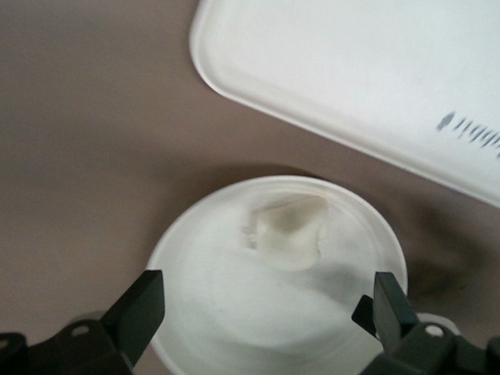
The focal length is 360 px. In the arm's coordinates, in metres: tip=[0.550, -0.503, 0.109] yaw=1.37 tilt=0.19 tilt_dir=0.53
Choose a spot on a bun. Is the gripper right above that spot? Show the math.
Bun: pixel (291, 231)
Going straight down, the gripper lands at: (259, 210)
Gap right in the picture ≈ 0.023 m
Gap up in the picture ≈ -0.016 m
Picture right, in the arm's axes = (cos(yaw), sin(yaw)) = (cos(1.37), sin(1.37)) = (0.199, 0.980)
Picture up, in the arm's axes = (-sin(yaw), cos(yaw)) = (-0.980, 0.199)
Move = gap right * picture right + gap up * picture up = 0.023 * (0.199, 0.980) + (-0.016) * (-0.980, 0.199) = (0.020, 0.019) m
Target = tip + move = (0.550, -0.503) + (0.020, 0.019) = (0.570, -0.484) m
Distance to move = sqrt(0.020^2 + 0.019^2) = 0.028 m
Lined up (within 0.02 m)? 0.028 >= 0.02, so no
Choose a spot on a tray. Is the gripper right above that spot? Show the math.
Tray: pixel (362, 52)
Going straight down, the gripper lands at: (259, 210)
Gap right in the picture ≈ 0.076 m
Gap up in the picture ≈ 0.111 m
Picture right, in the arm's axes = (cos(yaw), sin(yaw)) = (cos(1.37), sin(1.37)) = (0.199, 0.980)
Picture up, in the arm's axes = (-sin(yaw), cos(yaw)) = (-0.980, 0.199)
Move = gap right * picture right + gap up * picture up = 0.076 * (0.199, 0.980) + 0.111 * (-0.980, 0.199) = (-0.094, 0.097) m
Target = tip + move = (0.550, -0.503) + (-0.094, 0.097) = (0.456, -0.406) m
Distance to move = sqrt((-0.094)^2 + 0.097^2) = 0.135 m
Lined up (within 0.02 m)? 0.135 >= 0.02, so no
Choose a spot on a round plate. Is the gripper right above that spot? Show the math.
Round plate: pixel (214, 310)
Going straight down, the gripper lands at: (259, 210)
Gap right in the picture ≈ -0.040 m
Gap up in the picture ≈ -0.084 m
Picture right, in the arm's axes = (cos(yaw), sin(yaw)) = (cos(1.37), sin(1.37)) = (0.199, 0.980)
Picture up, in the arm's axes = (-sin(yaw), cos(yaw)) = (-0.980, 0.199)
Move = gap right * picture right + gap up * picture up = -0.040 * (0.199, 0.980) + (-0.084) * (-0.980, 0.199) = (0.074, -0.056) m
Target = tip + move = (0.550, -0.503) + (0.074, -0.056) = (0.624, -0.559) m
Distance to move = sqrt(0.074^2 + (-0.056)^2) = 0.093 m
Lined up (within 0.02 m)? 0.093 >= 0.02, so no
